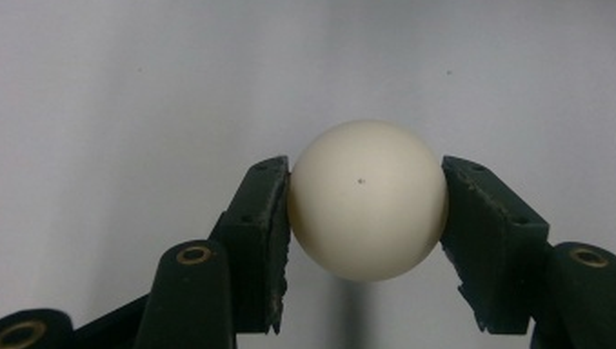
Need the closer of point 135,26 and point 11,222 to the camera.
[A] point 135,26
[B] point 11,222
[B]
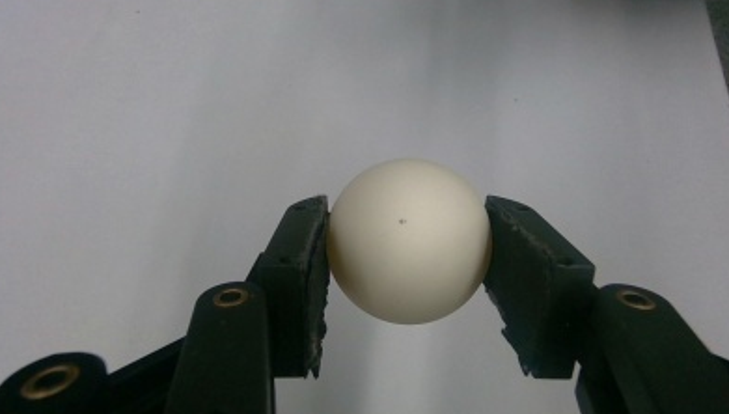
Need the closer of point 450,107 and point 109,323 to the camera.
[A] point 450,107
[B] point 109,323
[B]
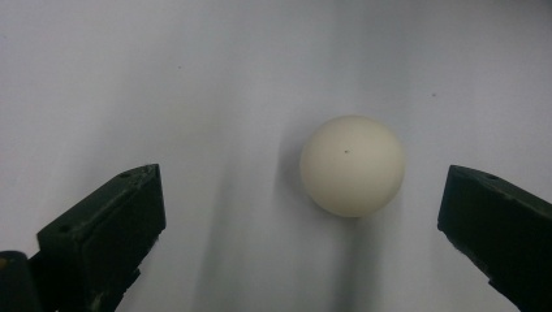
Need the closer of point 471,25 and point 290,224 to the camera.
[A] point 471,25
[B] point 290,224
[B]
